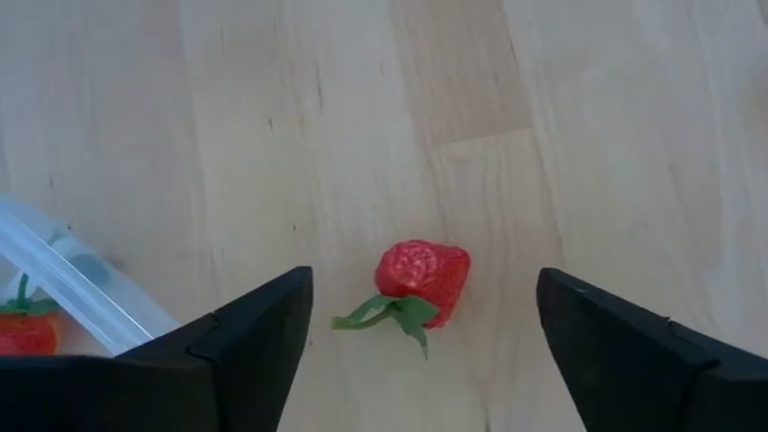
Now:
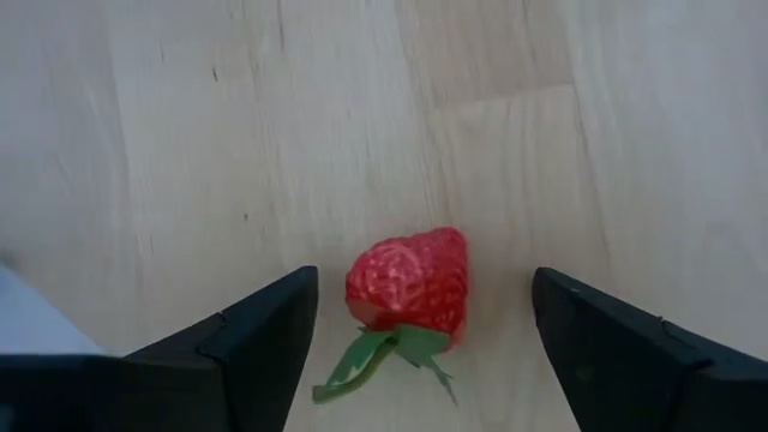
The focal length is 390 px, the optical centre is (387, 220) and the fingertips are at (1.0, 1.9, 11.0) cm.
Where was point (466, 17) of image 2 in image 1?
[453, 80]
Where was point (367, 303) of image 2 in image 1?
[392, 277]
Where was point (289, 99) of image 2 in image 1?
[326, 140]
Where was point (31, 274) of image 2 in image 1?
[132, 272]
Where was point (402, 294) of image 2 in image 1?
[419, 278]
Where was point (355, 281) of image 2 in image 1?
[388, 261]
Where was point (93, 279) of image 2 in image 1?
[178, 276]
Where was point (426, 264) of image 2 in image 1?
[441, 263]
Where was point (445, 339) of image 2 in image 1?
[437, 309]
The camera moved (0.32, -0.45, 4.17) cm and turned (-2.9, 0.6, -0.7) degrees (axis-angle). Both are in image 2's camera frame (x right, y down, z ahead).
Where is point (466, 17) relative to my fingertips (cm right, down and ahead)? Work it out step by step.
Match in image 1: (453, 80)
Lens distortion: small
Without the rotation = (453, 80) rotated by (2.9, -0.6, 0.7) degrees = (452, 58)
Parallax in y = 58 - 17 = 41 px
Pixels from centre = 58 - 220 = -162 px
Depth = (focal length × move down - pixels from centre × move ahead) / parallax = (390 × (-0.45) - (-162) × 4.17) / 41 = (-175.5 - (-675.54)) / 41 = 500.04 / 41 = 12.2 cm
Right of the camera = (x - centre x) × depth / focal length = (466 - 387) × 12.2 / 390 = 2.5 cm
Down from the camera = (y - centre y) × depth / focal length = (17 - 220) × 12.2 / 390 = -6.4 cm
Offset = (right, down, depth) - fingertips = (2.5, -6.4, 12.2) - (1.0, 1.9, 11.0) = (1.5, -8.3, 1.2) cm
Between the fingers? no
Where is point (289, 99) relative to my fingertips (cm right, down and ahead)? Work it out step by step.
Match in image 1: (326, 140)
Lens distortion: small
Without the rotation = (326, 140) rotated by (2.9, -0.6, 0.7) degrees = (322, 118)
Parallax in x = 322 - 289 = 33 px
Pixels from centre = 322 - 387 = -65 px
Depth = (focal length × move right - pixels from centre × move ahead) / parallax = (390 × 0.32 - (-65) × 4.17) / 33 = (124.8 - (-271.05)) / 33 = 395.85 / 33 = 12.0 cm
Right of the camera = (x - centre x) × depth / focal length = (289 - 387) × 12.0 / 390 = -3.0 cm
Down from the camera = (y - centre y) × depth / focal length = (99 - 220) × 12.0 / 390 = -3.7 cm
Offset = (right, down, depth) - fingertips = (-3.0, -3.7, 12.0) - (1.0, 1.9, 11.0) = (-4.0, -5.6, 1.0) cm
Between the fingers? no
